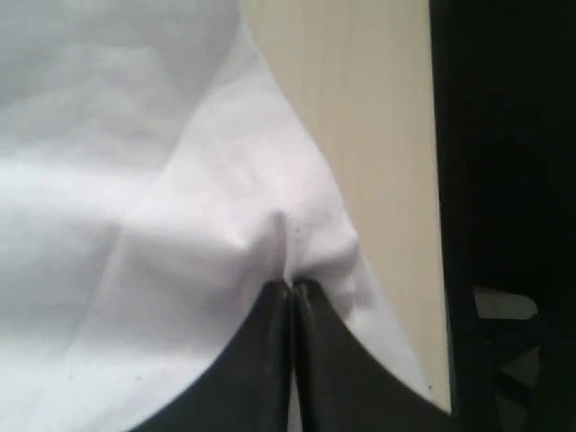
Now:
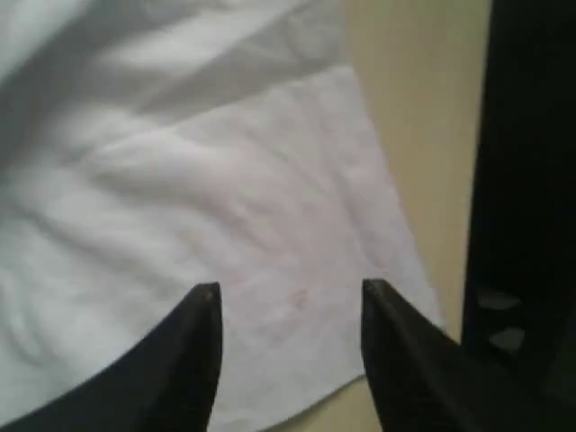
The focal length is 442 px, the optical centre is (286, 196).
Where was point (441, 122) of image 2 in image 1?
[392, 122]
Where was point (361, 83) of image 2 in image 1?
[272, 82]
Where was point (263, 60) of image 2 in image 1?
[117, 66]
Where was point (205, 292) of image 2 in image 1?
on the gripper
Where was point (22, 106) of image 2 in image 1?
out of view
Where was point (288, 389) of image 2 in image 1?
out of view
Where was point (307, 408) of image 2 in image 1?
out of view
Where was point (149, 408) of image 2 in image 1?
on the gripper
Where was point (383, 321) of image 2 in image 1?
on the gripper
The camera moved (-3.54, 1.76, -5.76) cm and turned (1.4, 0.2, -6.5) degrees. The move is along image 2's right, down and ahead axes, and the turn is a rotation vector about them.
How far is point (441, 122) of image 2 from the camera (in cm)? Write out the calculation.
Match in image 1: (392, 122)
Lens distortion: small
Without the rotation = (392, 122) rotated by (-1.4, -0.2, 6.5) degrees = (397, 145)
Disparity in x = 397 - 441 = -44 px
Pixels from centre = 397 - 286 = 111 px
Depth = (focal length · move right - pixels from centre · move ahead) / disparity = (442 · (-3.54) - 111 · (-5.76)) / (-44) = (-1564.68 - (-639.36)) / (-44) = -925.32 / (-44) = 21.0 cm
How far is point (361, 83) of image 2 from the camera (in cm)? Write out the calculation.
Match in image 1: (272, 82)
Lens distortion: small
Without the rotation = (272, 82) rotated by (-1.4, -0.2, 6.5) degrees = (283, 92)
Disparity in x = 283 - 361 = -78 px
Pixels from centre = 283 - 286 = -3 px
Depth = (focal length · move right - pixels from centre · move ahead) / disparity = (442 · (-3.54) - (-3) · (-5.76)) / (-78) = (-1564.68 - 17.28) / (-78) = -1581.96 / (-78) = 20.3 cm
